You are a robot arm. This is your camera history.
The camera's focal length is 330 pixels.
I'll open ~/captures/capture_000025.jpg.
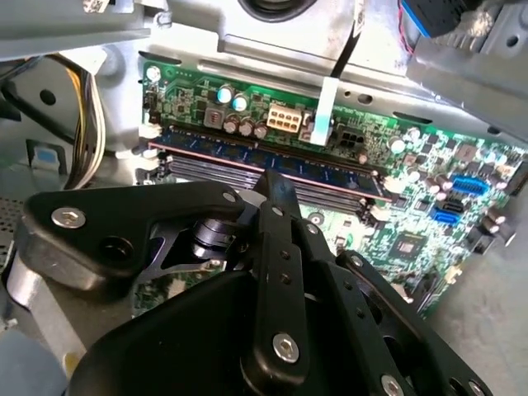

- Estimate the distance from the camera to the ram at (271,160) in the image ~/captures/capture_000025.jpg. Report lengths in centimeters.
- 18.4 centimetres
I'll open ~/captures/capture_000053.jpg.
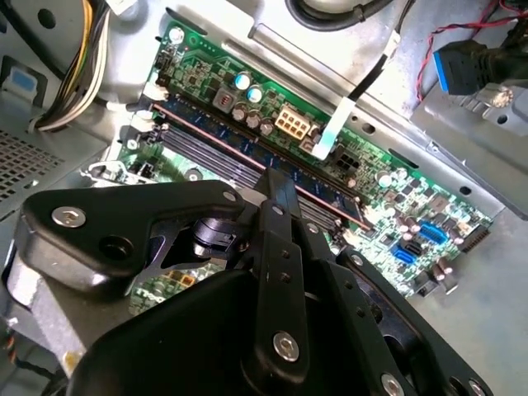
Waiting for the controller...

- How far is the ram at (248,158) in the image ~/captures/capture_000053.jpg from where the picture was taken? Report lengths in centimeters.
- 17.4 centimetres
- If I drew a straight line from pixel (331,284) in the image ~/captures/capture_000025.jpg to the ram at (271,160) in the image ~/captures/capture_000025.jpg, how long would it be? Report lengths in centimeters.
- 10.7 centimetres
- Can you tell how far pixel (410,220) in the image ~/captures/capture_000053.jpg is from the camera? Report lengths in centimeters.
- 22.1 centimetres
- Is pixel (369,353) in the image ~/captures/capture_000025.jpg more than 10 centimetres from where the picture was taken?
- nope
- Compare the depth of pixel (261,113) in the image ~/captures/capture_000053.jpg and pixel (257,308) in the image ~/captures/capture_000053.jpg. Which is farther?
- pixel (261,113) in the image ~/captures/capture_000053.jpg
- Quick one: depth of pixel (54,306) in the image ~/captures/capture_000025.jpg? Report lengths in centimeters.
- 6.3 centimetres
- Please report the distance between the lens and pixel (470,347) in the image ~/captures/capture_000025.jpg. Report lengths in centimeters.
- 22.6 centimetres
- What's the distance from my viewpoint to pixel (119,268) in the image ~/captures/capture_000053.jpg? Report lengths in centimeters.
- 6.6 centimetres
